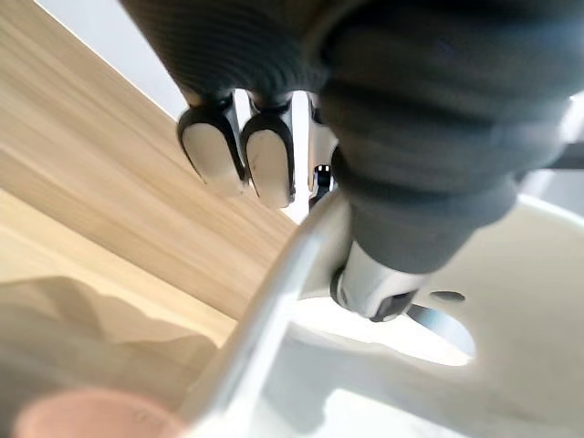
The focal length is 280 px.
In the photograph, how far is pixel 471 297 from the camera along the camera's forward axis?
123 millimetres

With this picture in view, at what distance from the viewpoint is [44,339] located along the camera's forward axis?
0.252ft

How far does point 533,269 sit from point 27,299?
0.162 m

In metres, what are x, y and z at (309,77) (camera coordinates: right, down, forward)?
(0.002, -0.034, 0.063)

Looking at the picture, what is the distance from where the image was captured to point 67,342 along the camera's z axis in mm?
81

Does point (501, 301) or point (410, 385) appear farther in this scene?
point (410, 385)

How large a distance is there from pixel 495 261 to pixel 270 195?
0.087 m

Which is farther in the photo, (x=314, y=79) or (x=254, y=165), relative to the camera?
(x=254, y=165)

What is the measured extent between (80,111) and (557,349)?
8.85 inches

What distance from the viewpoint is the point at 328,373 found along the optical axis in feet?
0.465

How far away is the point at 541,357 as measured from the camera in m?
0.129

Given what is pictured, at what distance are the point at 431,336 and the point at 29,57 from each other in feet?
0.983

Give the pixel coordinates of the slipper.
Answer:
(455, 374)

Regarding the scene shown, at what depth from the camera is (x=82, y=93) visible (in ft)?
0.356

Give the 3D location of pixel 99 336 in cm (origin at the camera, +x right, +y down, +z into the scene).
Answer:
(-6.5, 3.6, 8.9)

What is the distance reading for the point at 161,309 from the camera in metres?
0.115

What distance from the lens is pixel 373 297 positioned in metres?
0.085

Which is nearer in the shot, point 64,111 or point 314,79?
point 314,79
